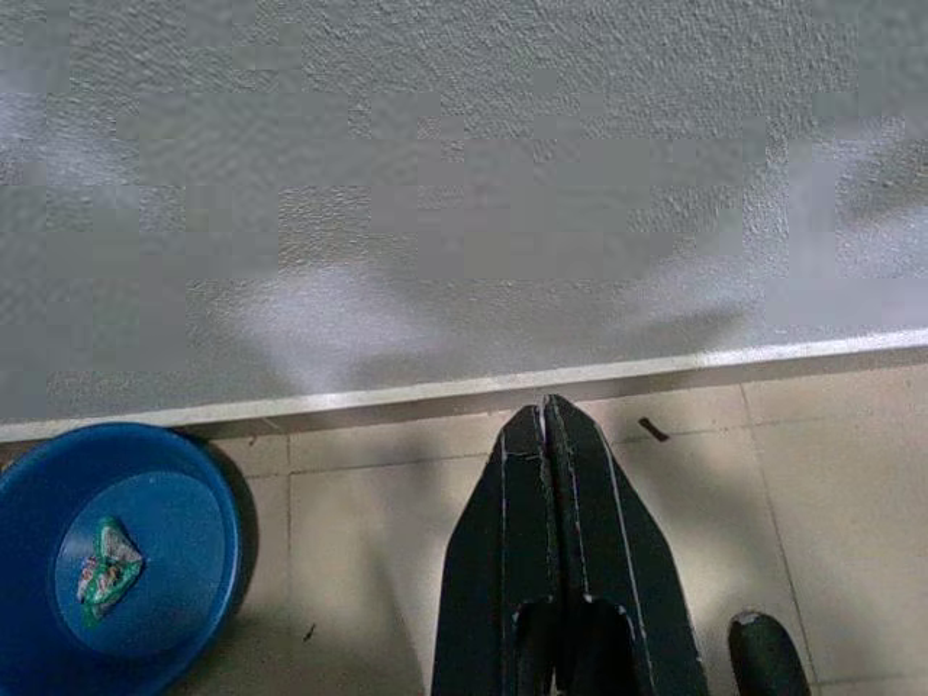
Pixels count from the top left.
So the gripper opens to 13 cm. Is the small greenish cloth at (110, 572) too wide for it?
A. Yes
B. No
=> B
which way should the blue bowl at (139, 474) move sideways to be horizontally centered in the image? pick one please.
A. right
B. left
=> A
